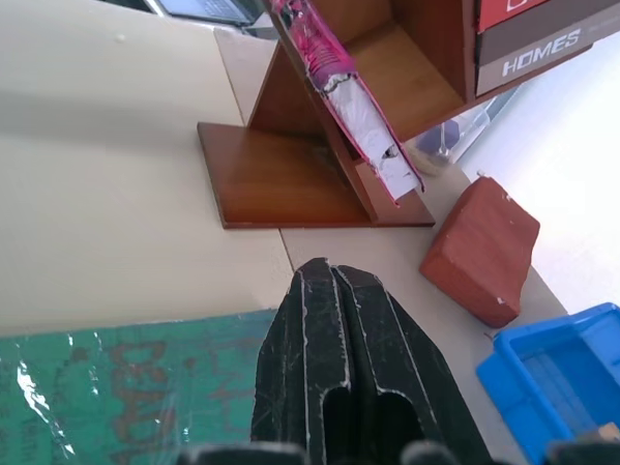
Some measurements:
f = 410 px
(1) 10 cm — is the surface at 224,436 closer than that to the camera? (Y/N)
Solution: N.
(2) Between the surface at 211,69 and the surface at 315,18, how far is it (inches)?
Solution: 14.7 in.
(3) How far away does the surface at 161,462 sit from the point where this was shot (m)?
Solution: 0.233 m.
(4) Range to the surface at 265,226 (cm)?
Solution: 40.7 cm.
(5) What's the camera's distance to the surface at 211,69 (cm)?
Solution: 54.5 cm.
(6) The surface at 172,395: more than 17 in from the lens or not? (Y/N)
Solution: N.
